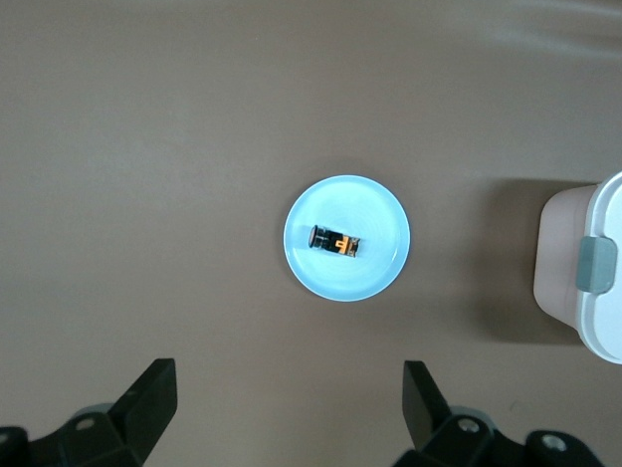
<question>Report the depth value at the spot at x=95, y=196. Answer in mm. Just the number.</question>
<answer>569</answer>
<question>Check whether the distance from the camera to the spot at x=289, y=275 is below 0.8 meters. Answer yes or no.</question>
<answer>yes</answer>
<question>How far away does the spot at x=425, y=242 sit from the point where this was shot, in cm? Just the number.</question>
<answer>58.8</answer>
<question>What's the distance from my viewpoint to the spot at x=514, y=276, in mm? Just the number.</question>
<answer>595</answer>
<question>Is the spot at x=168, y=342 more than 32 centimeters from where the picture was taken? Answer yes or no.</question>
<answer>yes</answer>
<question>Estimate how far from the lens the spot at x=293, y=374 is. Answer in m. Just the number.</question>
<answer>0.597</answer>
